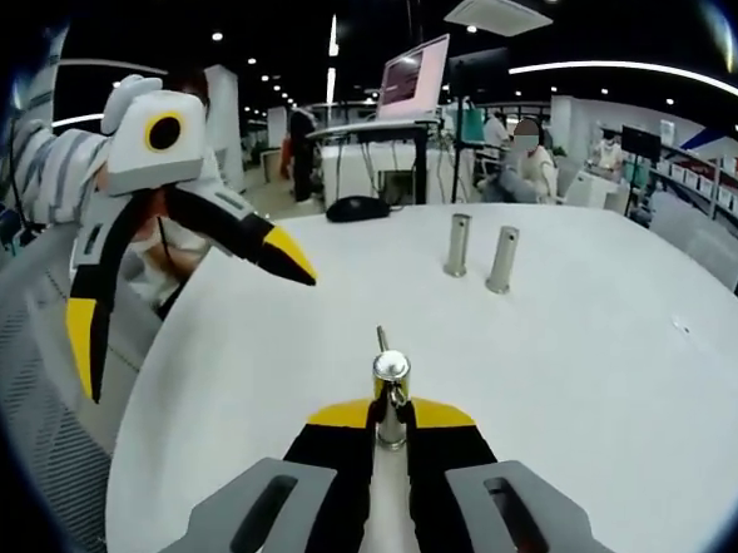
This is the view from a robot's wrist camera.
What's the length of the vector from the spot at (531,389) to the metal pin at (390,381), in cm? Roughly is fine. ~11 centimetres
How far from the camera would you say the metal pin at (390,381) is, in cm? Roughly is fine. ~10 centimetres
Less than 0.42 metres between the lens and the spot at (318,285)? Yes
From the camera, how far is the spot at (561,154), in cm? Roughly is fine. ~287 centimetres
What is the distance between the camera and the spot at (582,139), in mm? ~3302 millimetres
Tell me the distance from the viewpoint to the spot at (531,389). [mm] ~143 millimetres
